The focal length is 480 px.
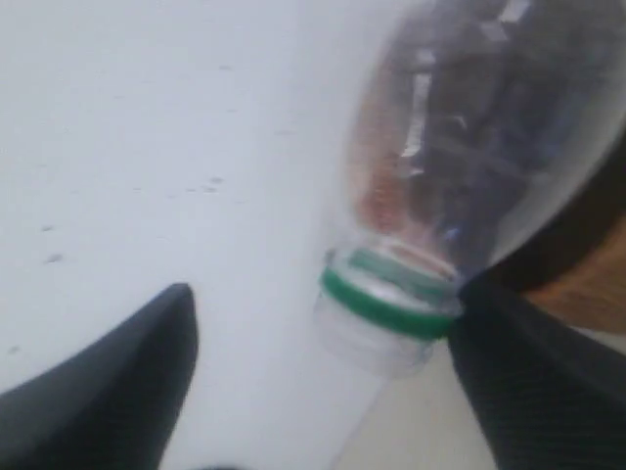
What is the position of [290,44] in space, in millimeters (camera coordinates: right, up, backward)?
(-17, 134, -383)

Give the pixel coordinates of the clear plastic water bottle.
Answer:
(460, 147)

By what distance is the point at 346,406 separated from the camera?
610 millimetres

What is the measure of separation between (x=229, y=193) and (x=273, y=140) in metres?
0.060

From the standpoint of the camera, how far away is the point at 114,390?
0.274 ft

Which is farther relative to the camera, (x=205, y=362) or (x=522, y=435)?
(x=205, y=362)

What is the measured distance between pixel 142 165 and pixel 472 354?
33.2 centimetres

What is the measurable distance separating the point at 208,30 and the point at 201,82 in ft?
0.125

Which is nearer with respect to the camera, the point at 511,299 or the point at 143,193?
the point at 511,299

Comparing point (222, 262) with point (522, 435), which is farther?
point (222, 262)

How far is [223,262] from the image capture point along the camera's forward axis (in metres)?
0.451

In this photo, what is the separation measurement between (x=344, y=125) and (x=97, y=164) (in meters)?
0.209

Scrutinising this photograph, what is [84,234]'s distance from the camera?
389 millimetres

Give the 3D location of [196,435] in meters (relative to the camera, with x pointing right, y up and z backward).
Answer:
(-0.126, -0.244, -0.534)

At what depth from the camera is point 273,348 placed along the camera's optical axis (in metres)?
0.519

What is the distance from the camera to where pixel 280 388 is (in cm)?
54.9

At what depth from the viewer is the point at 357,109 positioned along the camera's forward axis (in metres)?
0.433

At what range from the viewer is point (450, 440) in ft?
1.726
